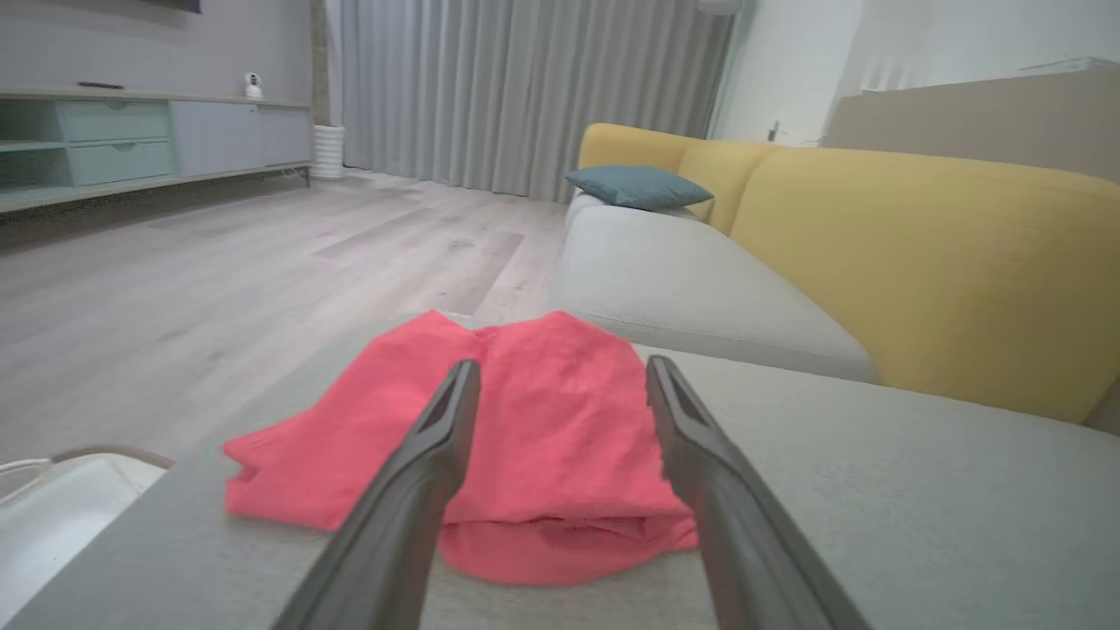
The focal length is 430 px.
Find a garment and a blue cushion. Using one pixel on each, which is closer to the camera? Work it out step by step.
Garment: pixel (535, 437), depth ≈ 23.5 cm
Blue cushion: pixel (637, 186), depth ≈ 168.7 cm
Depths: 23.5 < 168.7
Closer: garment
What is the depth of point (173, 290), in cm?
122.4
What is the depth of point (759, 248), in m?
1.342
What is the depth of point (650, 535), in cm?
24.7
